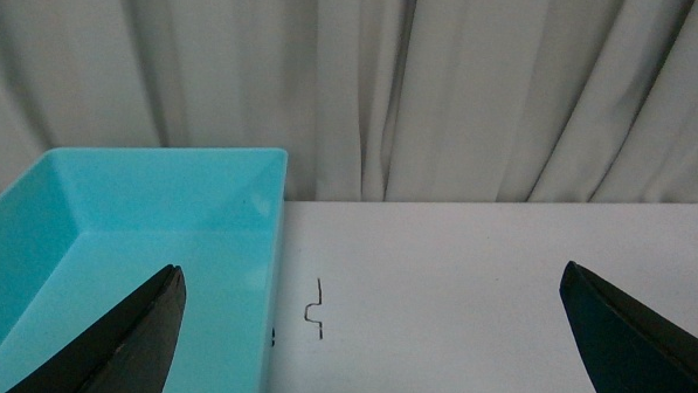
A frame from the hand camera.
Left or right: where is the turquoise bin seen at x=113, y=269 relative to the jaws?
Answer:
With respect to the fingers, the turquoise bin seen at x=113, y=269 is located on the left.
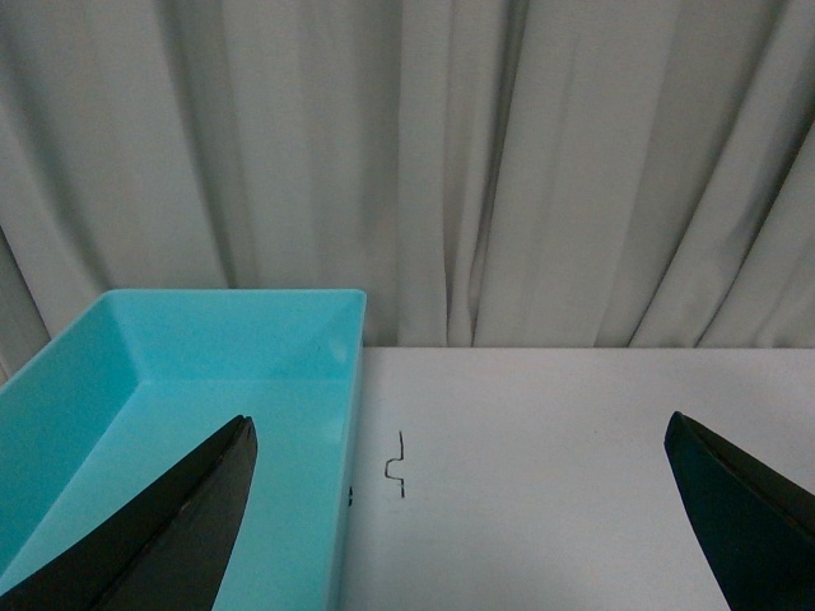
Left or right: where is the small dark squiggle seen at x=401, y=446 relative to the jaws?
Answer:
With respect to the fingers, the small dark squiggle seen at x=401, y=446 is located on the left.
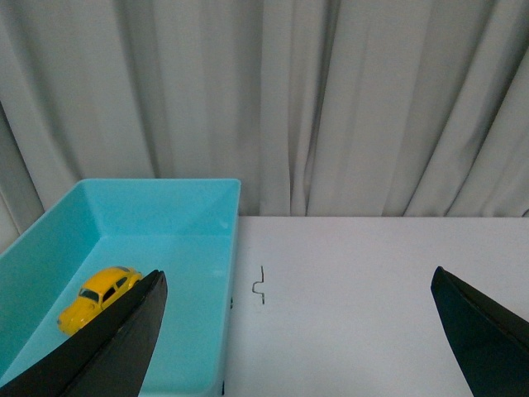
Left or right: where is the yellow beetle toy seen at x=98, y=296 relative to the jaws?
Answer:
With respect to the fingers, the yellow beetle toy seen at x=98, y=296 is located on the left.
